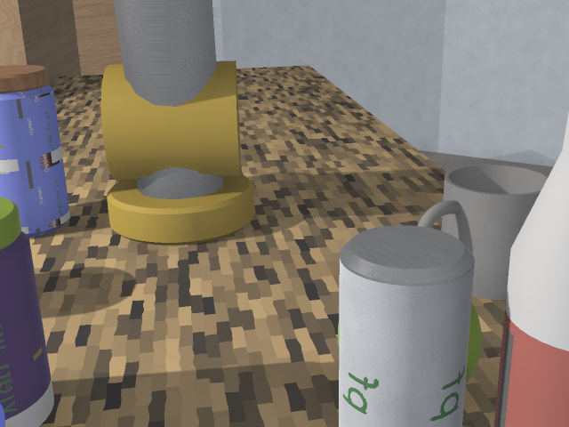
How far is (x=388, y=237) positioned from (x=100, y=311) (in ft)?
0.980

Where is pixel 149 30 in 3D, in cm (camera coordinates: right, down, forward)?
(-11.0, -14.9, 57.7)

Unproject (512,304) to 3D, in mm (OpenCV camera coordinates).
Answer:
(84, 33, 260)

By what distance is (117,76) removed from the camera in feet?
2.064

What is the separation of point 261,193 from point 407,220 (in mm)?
171

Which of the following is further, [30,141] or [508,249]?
[30,141]

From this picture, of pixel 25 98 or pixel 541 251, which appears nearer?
pixel 541 251

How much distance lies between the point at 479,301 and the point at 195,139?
0.905 ft

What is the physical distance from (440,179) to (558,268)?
1.904ft

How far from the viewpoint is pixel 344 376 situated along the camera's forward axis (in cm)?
29.2

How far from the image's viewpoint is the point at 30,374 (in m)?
0.374

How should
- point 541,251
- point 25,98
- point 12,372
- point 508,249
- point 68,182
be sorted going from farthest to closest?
1. point 68,182
2. point 25,98
3. point 508,249
4. point 12,372
5. point 541,251

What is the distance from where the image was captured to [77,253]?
628 mm

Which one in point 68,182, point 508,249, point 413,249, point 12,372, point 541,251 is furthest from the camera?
point 68,182

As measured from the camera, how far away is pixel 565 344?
241mm

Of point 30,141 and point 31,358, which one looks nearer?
point 31,358

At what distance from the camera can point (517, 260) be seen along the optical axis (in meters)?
0.254

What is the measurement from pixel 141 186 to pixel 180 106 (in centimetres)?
9.5

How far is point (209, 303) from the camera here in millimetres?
530

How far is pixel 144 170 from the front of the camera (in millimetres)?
644

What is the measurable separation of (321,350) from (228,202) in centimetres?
22.1

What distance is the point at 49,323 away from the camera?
1.664 feet

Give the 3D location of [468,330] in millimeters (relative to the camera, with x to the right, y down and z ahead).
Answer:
(73, 46, 281)
